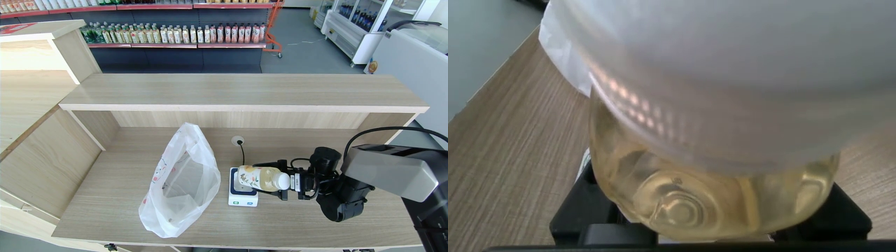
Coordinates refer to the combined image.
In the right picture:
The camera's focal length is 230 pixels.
Operator: Is the spot at x=468, y=222 further away from the camera than the spot at x=875, y=206?
Robot: No.
Operator: Which object has the greater depth, the spot at x=466, y=27 or the spot at x=543, y=45?
Robot: The spot at x=466, y=27.
Operator: Please tell me the depth of the spot at x=489, y=97 as seen from the camera. [inches]
Robot: About 8.3 inches.
Operator: Could you figure out which of the spot at x=891, y=172 and the spot at x=541, y=126 is farther away?
Robot: The spot at x=891, y=172.
